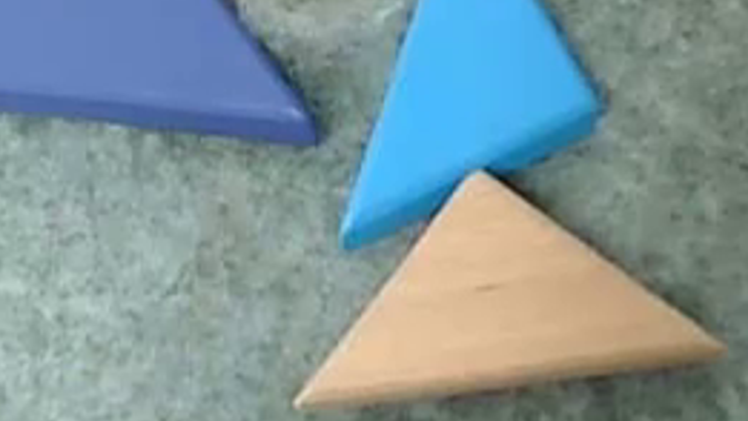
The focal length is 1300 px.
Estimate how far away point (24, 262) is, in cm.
16.4
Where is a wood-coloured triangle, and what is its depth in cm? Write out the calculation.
Pixel: (505, 307)
Edge pixels: (483, 172), (511, 388)
Size in pixels = sqrt((511 - 483)^2 + (388 - 172)^2) = 218 px
Physical size: about 2.5 cm
Depth = focal length * physical size / size in pixels = 1300 * 2.5 / 218 = 14.9 cm
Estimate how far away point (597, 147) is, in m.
0.157
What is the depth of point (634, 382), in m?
0.151
